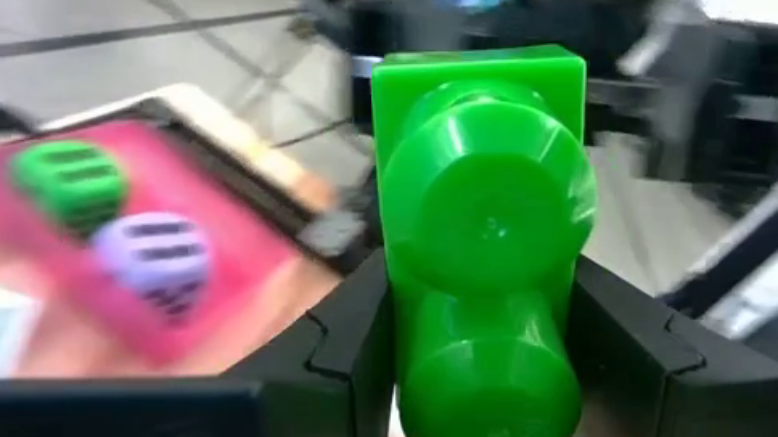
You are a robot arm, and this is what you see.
(1) A tight bounding box around the purple die seen at 153,245 must grow to also include the bright green block seen at 484,172. Which side edge has to be pushed outward, the right or left one?
Solution: right
(2) If the bright green block seen at 484,172 were slid straight toward the purple die seen at 153,245, would it move left or right across the image?
Solution: left
(3) Rebuilding this photo as paper cutout layers, should the bright green block seen at 484,172 be placed in front of the green die seen at 66,174?
Solution: yes
(4) In a depth map coloured red for near and blue for far, would the green die seen at 66,174 be bluer than the bright green block seen at 484,172?
Solution: yes
(5) Suppose the image is rotated 180 degrees. Which of the purple die seen at 153,245 or the bright green block seen at 484,172 would end up nearer the bottom edge?
Solution: the bright green block
